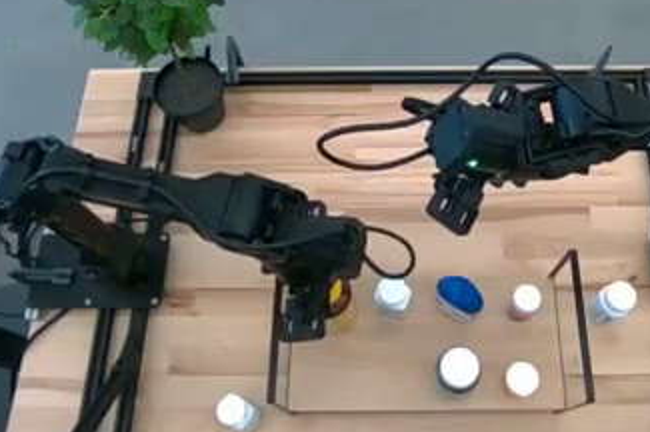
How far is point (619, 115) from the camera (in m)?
0.564
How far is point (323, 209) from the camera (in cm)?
82.9
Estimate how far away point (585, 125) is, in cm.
55.3
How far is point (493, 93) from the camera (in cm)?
73.0
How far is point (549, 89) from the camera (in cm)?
59.4
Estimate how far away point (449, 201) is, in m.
0.687
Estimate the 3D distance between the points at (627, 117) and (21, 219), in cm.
62.1
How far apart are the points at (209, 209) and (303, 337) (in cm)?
20.8
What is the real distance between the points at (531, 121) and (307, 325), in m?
0.362
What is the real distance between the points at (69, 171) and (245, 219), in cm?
18.0
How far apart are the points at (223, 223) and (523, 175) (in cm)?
30.0
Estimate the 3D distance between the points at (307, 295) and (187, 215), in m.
0.216
